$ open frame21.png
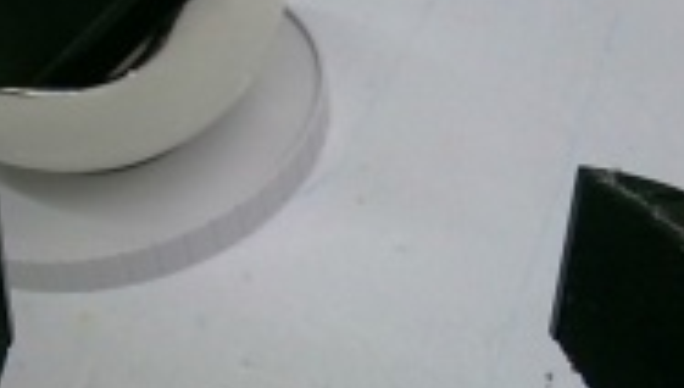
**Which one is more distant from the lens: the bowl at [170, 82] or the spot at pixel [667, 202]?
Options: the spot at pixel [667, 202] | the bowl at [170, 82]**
the bowl at [170, 82]

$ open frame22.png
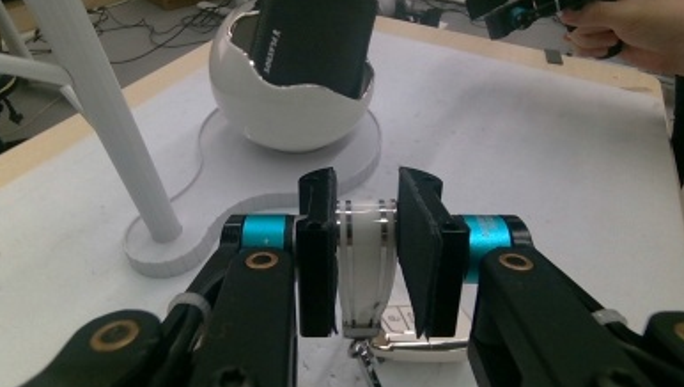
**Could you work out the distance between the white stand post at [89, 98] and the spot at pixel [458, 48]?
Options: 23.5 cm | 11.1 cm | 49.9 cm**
49.9 cm

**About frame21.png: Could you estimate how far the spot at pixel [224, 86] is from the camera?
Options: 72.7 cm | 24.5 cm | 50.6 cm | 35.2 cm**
24.5 cm

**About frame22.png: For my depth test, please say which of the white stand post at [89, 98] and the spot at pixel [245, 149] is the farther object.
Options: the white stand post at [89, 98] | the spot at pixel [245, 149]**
the spot at pixel [245, 149]

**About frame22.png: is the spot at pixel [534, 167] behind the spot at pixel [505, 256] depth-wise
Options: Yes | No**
Yes

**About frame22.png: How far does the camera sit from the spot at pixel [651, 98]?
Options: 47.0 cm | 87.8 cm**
47.0 cm

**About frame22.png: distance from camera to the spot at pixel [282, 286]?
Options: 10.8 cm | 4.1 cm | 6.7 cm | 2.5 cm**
6.7 cm

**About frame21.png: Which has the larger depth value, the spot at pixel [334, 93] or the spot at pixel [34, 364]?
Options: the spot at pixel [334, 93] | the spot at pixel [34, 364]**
the spot at pixel [334, 93]

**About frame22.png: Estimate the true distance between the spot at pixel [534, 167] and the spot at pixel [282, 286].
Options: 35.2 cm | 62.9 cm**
35.2 cm

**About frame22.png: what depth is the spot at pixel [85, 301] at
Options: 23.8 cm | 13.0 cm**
23.8 cm

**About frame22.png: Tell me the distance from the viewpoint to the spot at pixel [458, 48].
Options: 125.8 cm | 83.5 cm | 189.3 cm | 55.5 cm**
55.5 cm

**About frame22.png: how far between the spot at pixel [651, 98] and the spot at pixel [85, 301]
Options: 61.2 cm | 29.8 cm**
61.2 cm

